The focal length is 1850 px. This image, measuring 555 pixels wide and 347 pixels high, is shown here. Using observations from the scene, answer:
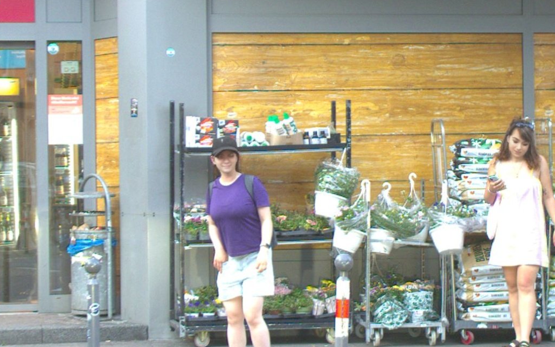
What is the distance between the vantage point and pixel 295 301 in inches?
567

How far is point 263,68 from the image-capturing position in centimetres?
1486

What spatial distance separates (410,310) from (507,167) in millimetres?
1324

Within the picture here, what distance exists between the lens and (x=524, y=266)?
44.5ft

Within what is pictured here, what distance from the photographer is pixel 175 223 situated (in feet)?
48.2

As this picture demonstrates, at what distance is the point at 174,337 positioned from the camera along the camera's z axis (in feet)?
48.1

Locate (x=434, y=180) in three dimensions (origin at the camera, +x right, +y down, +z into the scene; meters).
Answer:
(1.28, 0.06, 15.08)

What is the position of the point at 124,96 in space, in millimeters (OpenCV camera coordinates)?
(-1287, -645, 15531)

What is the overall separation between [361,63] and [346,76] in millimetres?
162

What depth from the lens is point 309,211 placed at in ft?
48.8

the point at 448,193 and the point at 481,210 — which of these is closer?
the point at 481,210

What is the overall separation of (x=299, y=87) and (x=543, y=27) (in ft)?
6.88

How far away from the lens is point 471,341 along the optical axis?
14552mm

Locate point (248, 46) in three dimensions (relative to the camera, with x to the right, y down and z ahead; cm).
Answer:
(-24, -102, 1485)

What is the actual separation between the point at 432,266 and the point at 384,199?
2.96ft

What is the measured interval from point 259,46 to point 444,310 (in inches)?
102

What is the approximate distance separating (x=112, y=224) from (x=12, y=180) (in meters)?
3.47

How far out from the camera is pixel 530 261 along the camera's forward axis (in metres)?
13.5

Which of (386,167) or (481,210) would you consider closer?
(481,210)

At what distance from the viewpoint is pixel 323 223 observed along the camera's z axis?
14318mm

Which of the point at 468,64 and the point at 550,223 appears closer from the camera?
the point at 550,223
